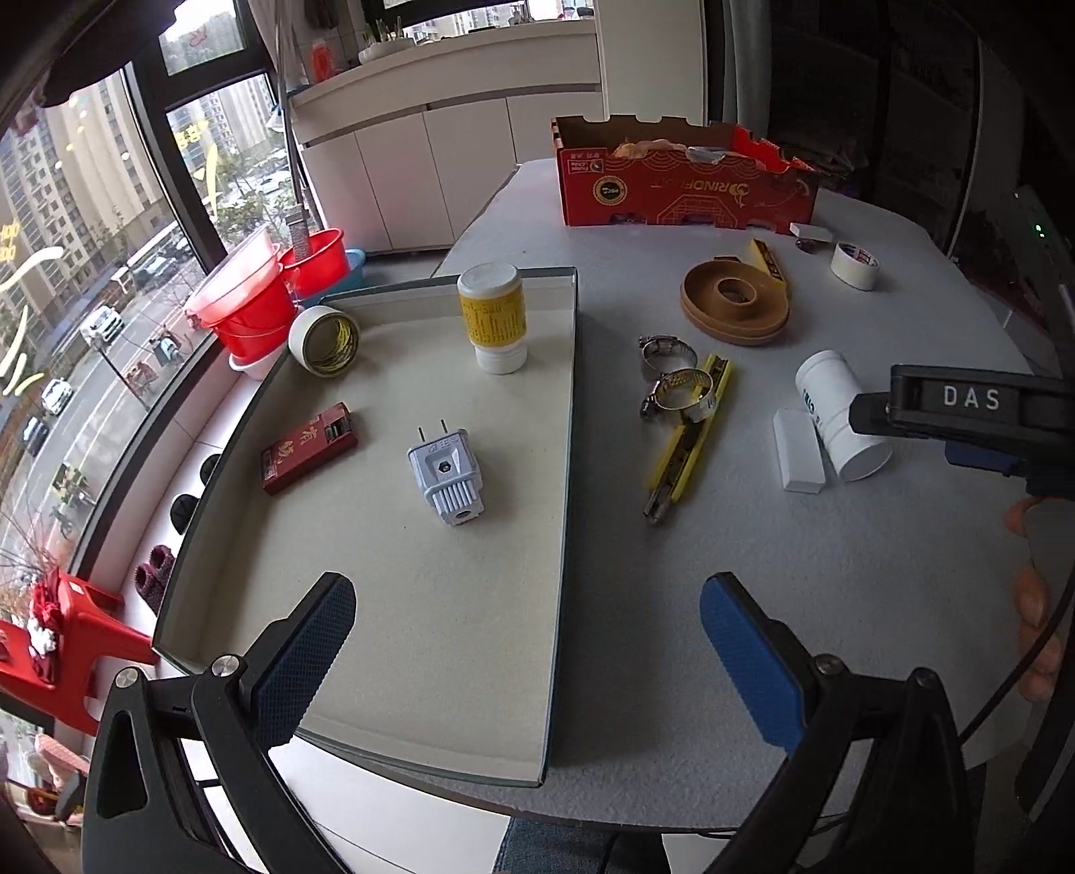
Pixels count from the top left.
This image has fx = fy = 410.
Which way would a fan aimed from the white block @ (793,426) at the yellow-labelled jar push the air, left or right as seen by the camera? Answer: left
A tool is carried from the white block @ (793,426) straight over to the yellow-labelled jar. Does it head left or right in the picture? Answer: left
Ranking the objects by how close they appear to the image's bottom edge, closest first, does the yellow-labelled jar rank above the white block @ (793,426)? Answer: no
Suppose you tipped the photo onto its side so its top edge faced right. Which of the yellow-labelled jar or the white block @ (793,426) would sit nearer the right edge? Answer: the yellow-labelled jar
